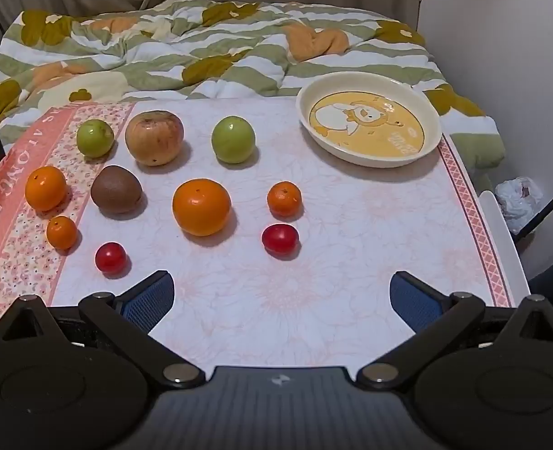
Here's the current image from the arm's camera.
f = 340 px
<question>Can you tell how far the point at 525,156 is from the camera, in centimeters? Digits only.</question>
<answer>73.3</answer>
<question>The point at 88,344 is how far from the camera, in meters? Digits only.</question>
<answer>0.082</answer>
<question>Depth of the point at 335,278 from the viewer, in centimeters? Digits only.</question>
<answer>32.0</answer>
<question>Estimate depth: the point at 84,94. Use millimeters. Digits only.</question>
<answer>782</answer>
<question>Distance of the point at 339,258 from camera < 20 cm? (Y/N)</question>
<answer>N.</answer>
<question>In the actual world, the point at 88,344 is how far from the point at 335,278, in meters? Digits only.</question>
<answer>0.262</answer>
